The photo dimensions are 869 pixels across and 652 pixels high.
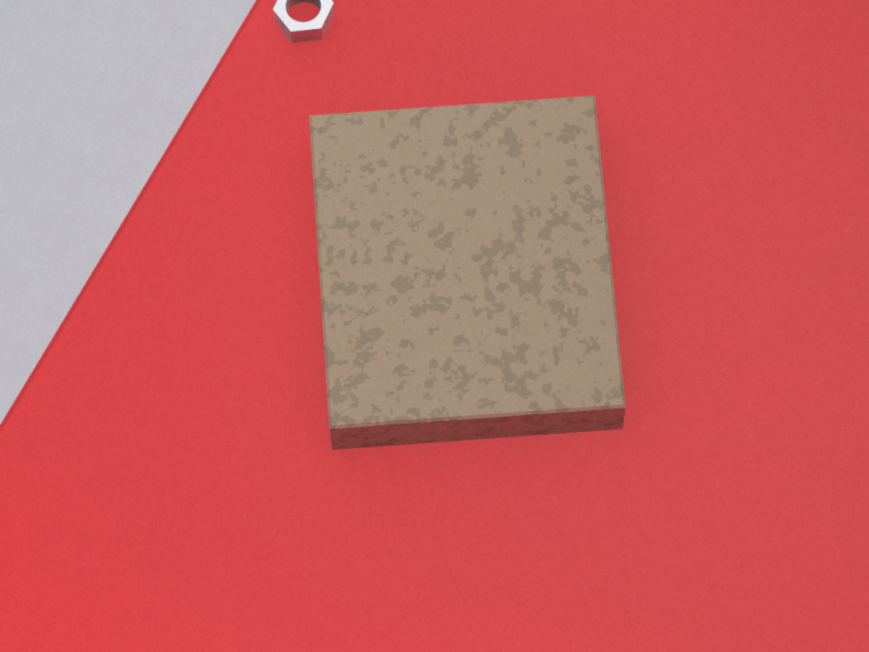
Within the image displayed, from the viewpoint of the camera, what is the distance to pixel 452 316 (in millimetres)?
941

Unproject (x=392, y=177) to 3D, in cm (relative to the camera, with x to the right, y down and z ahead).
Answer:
(-1.2, -4.4, 95.7)

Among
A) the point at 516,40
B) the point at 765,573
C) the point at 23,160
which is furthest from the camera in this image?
the point at 23,160

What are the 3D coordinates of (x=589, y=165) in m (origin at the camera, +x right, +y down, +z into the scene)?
(0.046, -0.047, 0.957)

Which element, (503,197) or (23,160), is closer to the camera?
(503,197)

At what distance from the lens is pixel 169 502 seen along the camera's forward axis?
3.097 ft

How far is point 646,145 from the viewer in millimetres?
982

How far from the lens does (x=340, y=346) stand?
93.8cm

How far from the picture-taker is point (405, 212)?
3.125 ft

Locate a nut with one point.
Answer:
[304, 28]

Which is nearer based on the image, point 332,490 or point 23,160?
point 332,490

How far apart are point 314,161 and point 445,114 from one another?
4.1cm

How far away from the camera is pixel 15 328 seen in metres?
1.946

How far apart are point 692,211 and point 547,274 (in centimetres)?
5.6

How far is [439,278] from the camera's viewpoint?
0.945m

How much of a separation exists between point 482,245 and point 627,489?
83 mm

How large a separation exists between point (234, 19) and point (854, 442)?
111.9 cm

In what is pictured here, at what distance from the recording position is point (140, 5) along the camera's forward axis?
202.1cm
